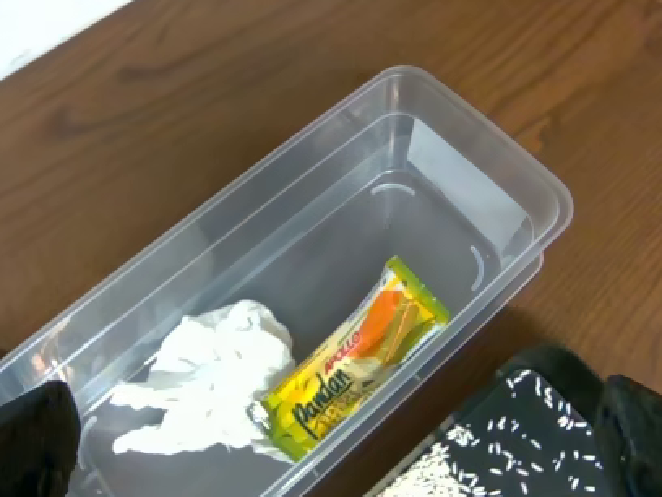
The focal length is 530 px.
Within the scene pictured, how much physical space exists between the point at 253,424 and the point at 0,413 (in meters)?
0.242

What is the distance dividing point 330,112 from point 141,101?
0.716 feet

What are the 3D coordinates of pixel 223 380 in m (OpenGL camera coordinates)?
(-0.064, -0.078, -0.314)

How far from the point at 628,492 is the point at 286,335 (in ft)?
0.808

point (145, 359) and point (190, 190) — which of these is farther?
point (190, 190)

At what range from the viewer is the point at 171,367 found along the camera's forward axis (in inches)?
12.94

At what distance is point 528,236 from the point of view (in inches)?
12.00

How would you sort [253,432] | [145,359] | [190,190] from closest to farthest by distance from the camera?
[253,432] < [145,359] < [190,190]

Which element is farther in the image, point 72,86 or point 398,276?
point 72,86

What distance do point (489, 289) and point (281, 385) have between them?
129 millimetres

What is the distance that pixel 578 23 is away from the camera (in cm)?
43.6

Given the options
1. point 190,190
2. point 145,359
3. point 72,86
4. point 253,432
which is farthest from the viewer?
point 72,86

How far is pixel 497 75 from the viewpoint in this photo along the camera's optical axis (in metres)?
0.422

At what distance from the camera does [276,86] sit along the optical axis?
432mm

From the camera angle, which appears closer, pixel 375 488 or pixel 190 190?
pixel 375 488

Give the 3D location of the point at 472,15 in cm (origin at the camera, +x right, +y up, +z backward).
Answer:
(12.2, 20.0, -44.6)

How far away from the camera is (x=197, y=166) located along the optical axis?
40.9 cm

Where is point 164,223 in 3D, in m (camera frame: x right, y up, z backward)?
(-0.124, 0.019, -0.392)

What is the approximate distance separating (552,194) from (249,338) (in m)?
0.188

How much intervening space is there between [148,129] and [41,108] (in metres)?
0.101

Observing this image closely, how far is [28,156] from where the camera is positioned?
0.422 metres

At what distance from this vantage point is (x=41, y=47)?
18.01 inches

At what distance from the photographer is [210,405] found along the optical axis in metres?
0.315
